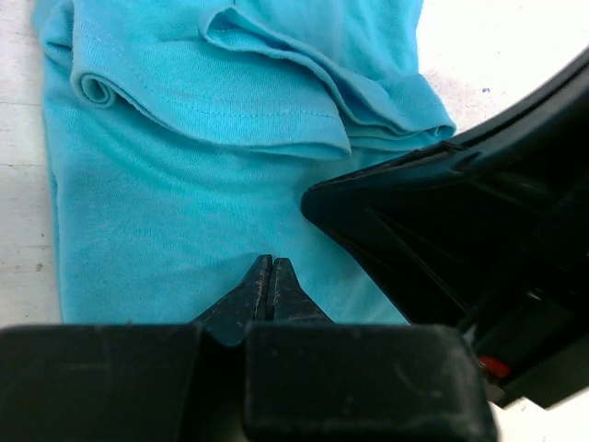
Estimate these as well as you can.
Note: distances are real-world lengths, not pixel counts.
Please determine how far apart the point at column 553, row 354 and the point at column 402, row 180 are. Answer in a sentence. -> The distance from the point at column 553, row 354 to the point at column 402, row 180 is 2.4 inches.
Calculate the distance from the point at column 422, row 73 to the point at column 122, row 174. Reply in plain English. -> Straight-line distance, the point at column 422, row 73 to the point at column 122, row 174: 6.9 inches.
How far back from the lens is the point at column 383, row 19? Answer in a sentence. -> The point at column 383, row 19 lies at roughly 7.4 inches from the camera.
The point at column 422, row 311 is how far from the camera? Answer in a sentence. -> The estimated depth of the point at column 422, row 311 from the camera is 5.1 inches.
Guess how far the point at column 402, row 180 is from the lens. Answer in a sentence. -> The camera sees the point at column 402, row 180 at a depth of 4.5 inches.
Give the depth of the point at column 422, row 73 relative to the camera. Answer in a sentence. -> Measured from the camera, the point at column 422, row 73 is 8.4 inches away.
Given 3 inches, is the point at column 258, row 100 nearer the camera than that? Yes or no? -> No.
